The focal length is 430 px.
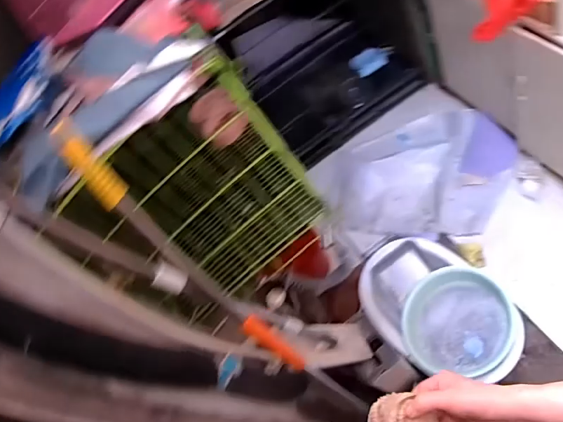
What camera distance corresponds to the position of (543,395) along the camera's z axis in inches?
13.86

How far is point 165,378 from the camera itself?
23.92 inches

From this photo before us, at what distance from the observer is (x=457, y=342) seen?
3.982 ft

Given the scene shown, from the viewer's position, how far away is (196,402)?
66.8cm

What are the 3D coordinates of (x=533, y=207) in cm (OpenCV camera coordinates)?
(92.3, -1.9, 140.1)

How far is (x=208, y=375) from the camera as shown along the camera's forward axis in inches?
27.75

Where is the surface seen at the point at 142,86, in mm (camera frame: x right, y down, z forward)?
(-239, -197, 664)

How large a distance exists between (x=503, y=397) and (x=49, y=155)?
738mm

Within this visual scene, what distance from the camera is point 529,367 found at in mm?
1117

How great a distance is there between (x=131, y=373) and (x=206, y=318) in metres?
0.371

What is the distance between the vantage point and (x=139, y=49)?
70.3 cm

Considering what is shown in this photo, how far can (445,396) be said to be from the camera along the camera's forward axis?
1.335 ft

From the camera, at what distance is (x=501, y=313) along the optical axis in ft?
3.849

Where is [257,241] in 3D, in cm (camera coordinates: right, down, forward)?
(-5.6, 6.8, 97.3)
